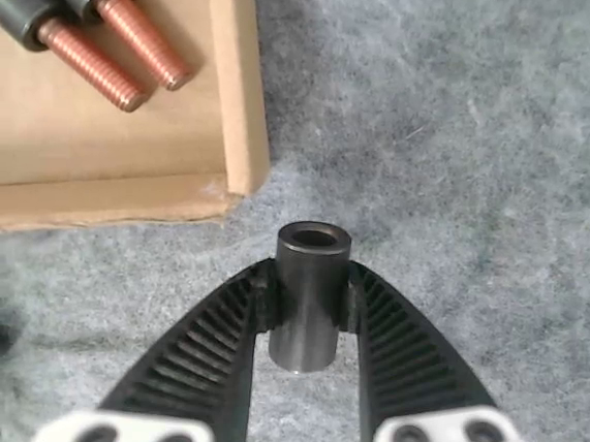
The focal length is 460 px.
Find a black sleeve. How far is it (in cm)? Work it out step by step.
Position in the image: (310, 288)
Edge pixels: (305, 372), (316, 222)
Size in pixels = sqrt((316 - 305)**2 + (372 - 222)**2) = 150 px
Actual size ~ 4.0 cm
Depth = focal length * actual size / size in pixels = 460 * 4.0 / 150 = 12.3 cm
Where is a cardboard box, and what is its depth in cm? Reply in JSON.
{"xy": [238, 76], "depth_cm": 10.9}
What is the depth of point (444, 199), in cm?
14.8
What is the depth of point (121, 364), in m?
0.161
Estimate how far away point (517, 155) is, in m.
0.144
